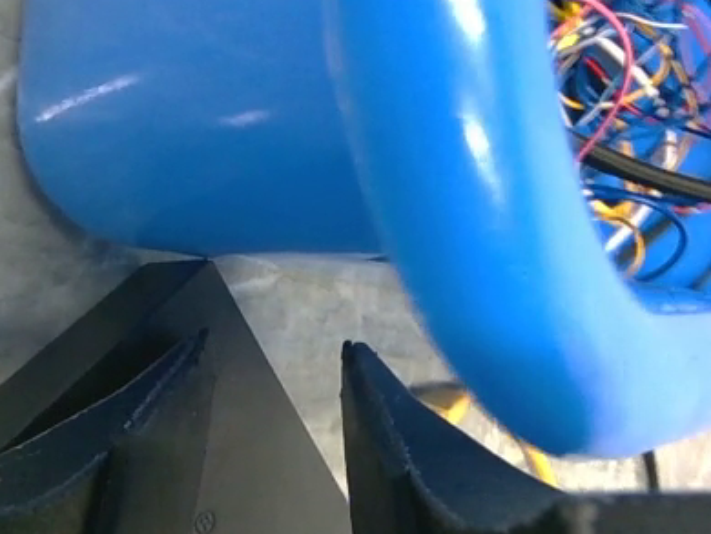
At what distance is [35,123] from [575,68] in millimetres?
163

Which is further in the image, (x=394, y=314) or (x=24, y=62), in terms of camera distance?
(x=394, y=314)

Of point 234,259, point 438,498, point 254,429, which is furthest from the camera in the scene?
point 234,259

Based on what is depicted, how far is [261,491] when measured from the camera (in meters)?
0.16

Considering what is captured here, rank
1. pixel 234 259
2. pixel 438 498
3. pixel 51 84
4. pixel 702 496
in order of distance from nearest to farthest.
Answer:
pixel 702 496 → pixel 438 498 → pixel 51 84 → pixel 234 259

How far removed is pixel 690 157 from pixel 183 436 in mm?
335

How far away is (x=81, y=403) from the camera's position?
0.14m

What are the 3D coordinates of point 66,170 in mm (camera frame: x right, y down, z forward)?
(-57, -19, 136)

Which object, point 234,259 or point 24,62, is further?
point 234,259

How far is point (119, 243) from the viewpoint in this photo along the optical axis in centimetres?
15.1

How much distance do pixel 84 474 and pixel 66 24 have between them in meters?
0.09

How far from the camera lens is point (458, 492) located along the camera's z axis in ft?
0.24

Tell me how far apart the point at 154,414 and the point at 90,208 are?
0.06m

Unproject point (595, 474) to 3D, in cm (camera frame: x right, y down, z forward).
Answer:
(12.5, 10.9, 38.2)

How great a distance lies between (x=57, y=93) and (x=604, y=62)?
0.17 m

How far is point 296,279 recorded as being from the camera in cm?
21.3

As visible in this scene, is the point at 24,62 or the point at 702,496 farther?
the point at 24,62

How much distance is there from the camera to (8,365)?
5.65 inches

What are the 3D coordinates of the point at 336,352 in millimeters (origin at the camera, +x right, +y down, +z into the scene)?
(-6, 27, 226)

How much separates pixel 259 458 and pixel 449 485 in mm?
95

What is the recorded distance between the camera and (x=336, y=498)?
0.606 feet

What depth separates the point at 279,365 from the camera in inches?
8.09

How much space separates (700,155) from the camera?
37.5 cm
